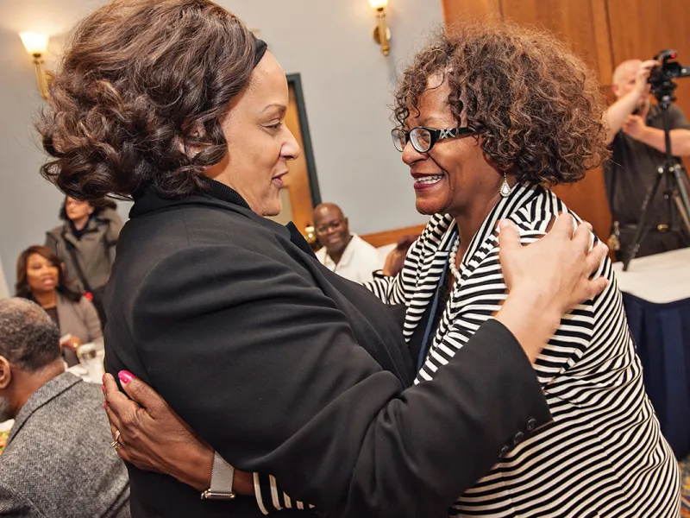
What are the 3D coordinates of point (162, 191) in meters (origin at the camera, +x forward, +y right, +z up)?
(0.93, -0.29, 0.11)

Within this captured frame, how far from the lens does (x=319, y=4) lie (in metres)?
6.00

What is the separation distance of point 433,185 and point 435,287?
0.84 ft

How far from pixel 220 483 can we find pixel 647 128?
355cm

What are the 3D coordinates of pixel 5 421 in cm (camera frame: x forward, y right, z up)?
(229, -132, -63)

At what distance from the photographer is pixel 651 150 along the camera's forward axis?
370cm

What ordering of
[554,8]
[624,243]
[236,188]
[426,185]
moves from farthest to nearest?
[554,8], [624,243], [426,185], [236,188]

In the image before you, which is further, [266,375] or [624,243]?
[624,243]

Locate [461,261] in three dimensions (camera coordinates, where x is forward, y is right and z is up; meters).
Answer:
(1.31, 0.26, 0.00)

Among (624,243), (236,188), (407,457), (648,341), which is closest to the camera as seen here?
(407,457)

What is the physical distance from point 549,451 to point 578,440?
61mm

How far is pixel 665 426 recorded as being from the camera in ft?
8.97

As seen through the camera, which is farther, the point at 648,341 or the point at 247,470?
the point at 648,341

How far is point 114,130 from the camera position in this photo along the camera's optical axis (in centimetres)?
89

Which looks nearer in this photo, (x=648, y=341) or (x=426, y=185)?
(x=426, y=185)

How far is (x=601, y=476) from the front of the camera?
1.13 m

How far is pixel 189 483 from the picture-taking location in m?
0.94

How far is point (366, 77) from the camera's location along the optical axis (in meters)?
6.18

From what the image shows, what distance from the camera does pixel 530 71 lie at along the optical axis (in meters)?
1.19

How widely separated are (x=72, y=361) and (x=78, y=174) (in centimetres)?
290

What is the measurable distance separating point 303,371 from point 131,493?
1.92 feet

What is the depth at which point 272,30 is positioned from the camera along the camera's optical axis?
235 inches

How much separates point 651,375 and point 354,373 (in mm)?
2325
